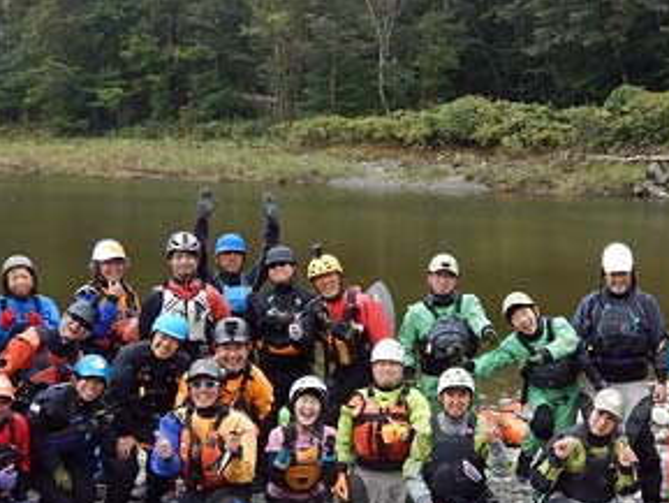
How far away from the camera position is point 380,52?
63.5m

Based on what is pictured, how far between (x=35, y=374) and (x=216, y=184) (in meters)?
42.1

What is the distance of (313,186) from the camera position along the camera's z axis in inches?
1848

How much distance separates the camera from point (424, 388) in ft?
26.7

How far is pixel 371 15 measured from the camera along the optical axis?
63.8 metres

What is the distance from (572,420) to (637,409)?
0.58m

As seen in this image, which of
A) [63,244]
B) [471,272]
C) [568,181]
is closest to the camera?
[471,272]

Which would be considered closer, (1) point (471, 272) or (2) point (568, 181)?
(1) point (471, 272)

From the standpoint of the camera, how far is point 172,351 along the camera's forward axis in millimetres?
7912

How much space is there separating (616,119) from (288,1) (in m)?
28.7

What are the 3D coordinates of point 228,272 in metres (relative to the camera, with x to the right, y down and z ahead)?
(-0.99, 0.21, 9.23)

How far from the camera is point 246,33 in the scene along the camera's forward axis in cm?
6687

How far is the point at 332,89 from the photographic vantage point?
65.7m

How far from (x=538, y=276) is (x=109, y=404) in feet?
48.5

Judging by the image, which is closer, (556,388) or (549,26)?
(556,388)

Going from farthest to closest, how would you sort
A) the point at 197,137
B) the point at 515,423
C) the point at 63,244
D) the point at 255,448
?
the point at 197,137 > the point at 63,244 > the point at 515,423 > the point at 255,448

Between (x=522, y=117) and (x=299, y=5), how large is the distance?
22.9m

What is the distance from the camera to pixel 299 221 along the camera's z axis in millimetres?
32691

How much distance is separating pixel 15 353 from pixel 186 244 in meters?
1.66

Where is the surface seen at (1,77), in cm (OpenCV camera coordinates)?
(-2661, -1421, 8163)

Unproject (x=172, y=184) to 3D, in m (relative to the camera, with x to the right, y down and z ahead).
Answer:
(-8.03, -3.44, 49.42)

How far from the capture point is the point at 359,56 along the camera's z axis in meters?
65.6

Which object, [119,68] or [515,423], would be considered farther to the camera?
[119,68]
